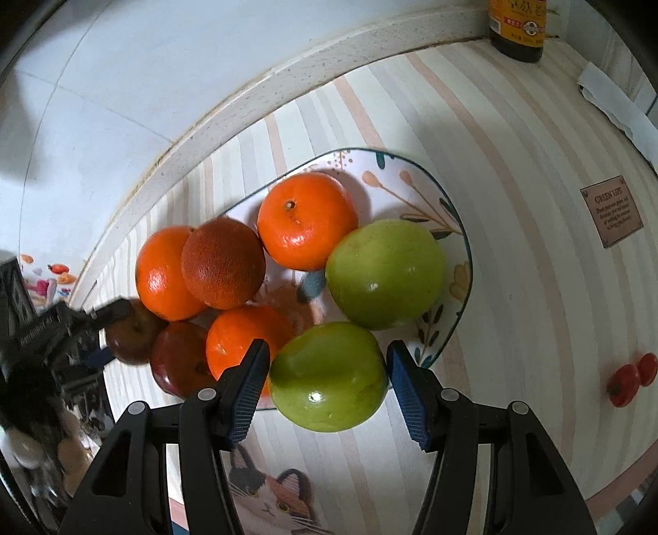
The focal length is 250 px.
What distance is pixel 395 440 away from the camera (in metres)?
0.147

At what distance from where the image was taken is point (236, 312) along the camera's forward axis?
148 millimetres

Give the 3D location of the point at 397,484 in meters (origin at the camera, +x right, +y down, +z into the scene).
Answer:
(0.053, 0.153, 0.139)

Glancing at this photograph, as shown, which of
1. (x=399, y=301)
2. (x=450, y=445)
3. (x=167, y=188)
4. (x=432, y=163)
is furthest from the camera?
(x=167, y=188)

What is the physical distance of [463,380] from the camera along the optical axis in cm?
13.6

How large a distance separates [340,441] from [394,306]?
0.123 metres

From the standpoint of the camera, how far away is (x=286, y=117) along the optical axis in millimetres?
220

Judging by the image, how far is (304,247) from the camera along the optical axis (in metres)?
0.137

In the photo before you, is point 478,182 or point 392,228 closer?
point 392,228

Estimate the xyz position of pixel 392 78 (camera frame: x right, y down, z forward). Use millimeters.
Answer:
(61, -189, 179)

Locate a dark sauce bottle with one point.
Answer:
[515, 29]

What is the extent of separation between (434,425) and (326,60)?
0.944ft

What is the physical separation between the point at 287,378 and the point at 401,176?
13.0 cm

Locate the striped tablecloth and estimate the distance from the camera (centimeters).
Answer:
[513,205], 13.3 centimeters

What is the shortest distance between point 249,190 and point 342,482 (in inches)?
10.64

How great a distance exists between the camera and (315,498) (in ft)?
0.529

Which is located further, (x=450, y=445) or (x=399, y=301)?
(x=399, y=301)

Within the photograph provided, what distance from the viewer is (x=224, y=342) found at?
0.141 m

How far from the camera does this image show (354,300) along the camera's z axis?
11.5 cm
